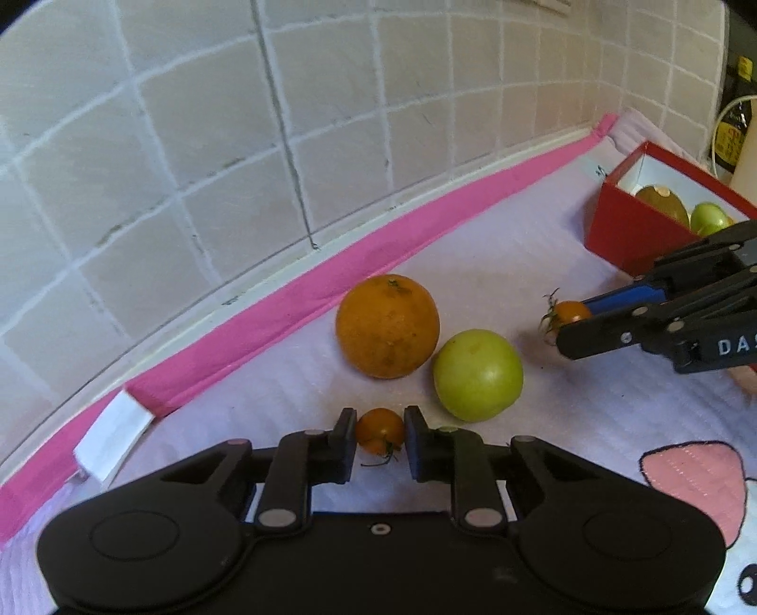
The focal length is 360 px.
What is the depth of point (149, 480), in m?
0.064
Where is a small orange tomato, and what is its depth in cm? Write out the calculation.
Location: (378, 431)
Edges: (379, 408), (379, 456)
Apparent size = 456 - 408 = 48 px
Physical size: about 2.0 cm
Distance = focal length * physical size / apparent size = 360 * 2.0 / 48 = 15.0 cm
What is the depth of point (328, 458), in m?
0.100
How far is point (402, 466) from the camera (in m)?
0.172
